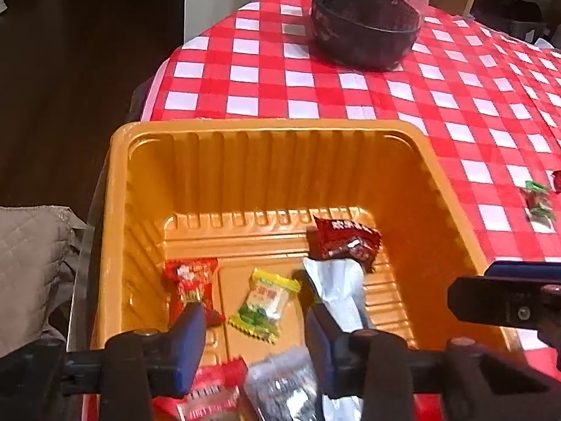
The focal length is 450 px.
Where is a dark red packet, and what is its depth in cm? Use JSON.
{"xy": [345, 239], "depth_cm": 30.1}
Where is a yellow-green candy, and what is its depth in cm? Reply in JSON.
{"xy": [264, 302], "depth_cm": 26.8}
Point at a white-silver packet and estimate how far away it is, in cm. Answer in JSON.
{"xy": [339, 296], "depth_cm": 26.2}
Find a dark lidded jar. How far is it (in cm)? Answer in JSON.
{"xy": [372, 0], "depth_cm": 40.4}
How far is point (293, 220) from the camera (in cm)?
32.8
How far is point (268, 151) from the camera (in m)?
0.301
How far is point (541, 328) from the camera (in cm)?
12.5
